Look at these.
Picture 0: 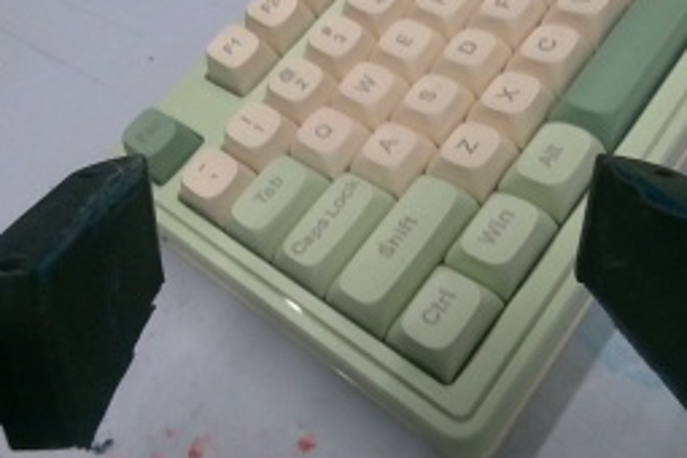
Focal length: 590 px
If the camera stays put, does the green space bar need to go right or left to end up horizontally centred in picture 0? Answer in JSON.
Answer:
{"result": "left"}
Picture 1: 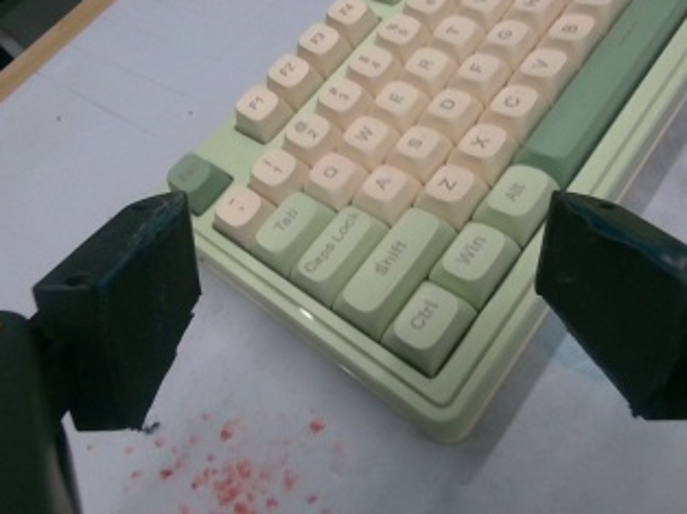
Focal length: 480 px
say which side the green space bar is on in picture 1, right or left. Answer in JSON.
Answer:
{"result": "right"}
